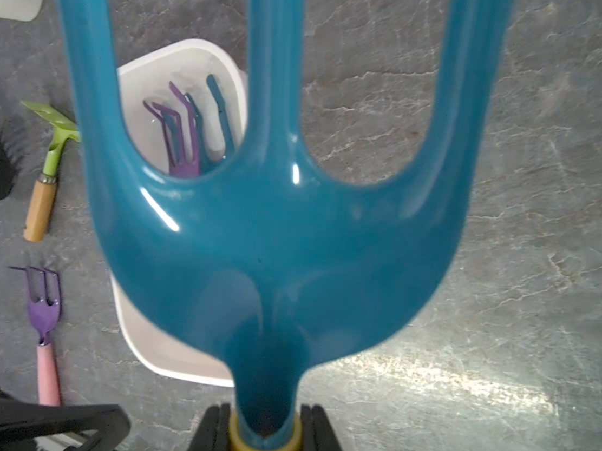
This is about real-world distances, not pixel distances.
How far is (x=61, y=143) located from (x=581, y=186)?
0.480 meters

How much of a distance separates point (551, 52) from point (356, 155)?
12.5cm

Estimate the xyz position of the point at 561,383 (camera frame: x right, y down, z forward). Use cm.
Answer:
(16.5, 9.5, 25.6)

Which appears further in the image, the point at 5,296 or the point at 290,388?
the point at 5,296

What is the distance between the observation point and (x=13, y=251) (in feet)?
1.564

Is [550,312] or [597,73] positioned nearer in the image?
[597,73]

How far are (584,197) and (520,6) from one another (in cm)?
11.3

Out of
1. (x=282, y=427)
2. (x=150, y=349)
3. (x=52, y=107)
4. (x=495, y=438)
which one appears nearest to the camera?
(x=282, y=427)

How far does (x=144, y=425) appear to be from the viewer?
1.372 feet

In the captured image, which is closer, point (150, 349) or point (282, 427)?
point (282, 427)

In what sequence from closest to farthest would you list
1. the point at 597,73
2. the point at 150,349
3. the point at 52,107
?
the point at 597,73 < the point at 150,349 < the point at 52,107

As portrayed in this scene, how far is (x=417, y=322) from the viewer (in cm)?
28.3

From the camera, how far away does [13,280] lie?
48.8 centimetres

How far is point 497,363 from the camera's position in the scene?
268 mm

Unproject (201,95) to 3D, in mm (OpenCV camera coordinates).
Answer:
(-88, -106, 311)

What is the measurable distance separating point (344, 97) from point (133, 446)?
0.450 m

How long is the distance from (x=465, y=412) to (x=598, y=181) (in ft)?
0.545

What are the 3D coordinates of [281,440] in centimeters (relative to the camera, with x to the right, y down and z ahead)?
(-0.4, 4.0, 7.3)

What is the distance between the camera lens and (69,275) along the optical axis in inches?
17.07

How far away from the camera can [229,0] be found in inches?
11.92

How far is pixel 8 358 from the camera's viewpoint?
524 mm

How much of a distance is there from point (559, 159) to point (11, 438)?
336 mm

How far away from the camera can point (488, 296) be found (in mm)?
264
